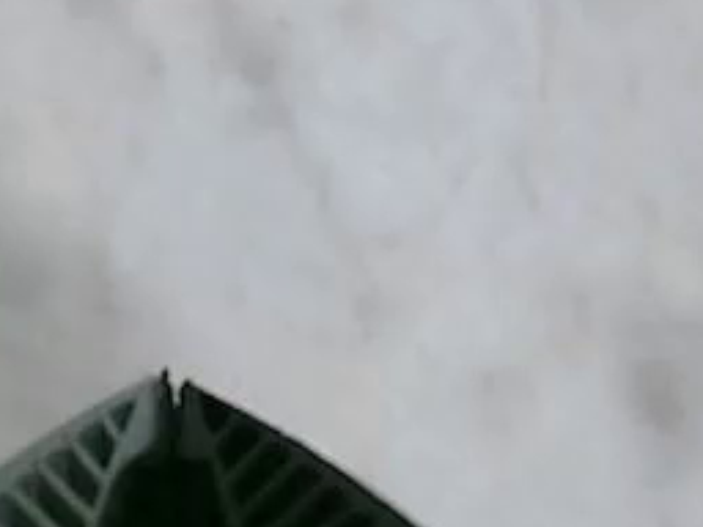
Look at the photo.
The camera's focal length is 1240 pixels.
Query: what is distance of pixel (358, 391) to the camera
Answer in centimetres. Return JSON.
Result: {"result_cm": 15.6}
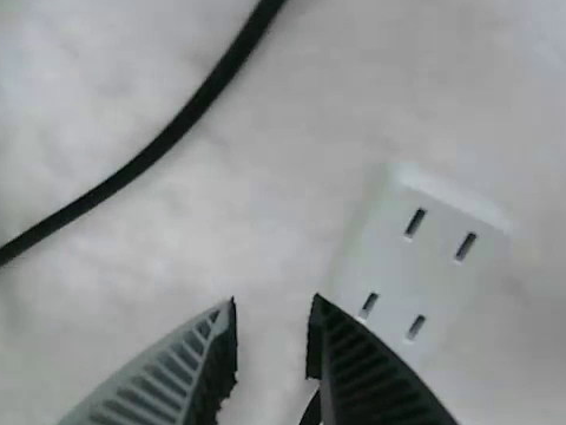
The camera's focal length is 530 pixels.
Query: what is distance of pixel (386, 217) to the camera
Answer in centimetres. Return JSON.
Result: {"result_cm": 13.6}
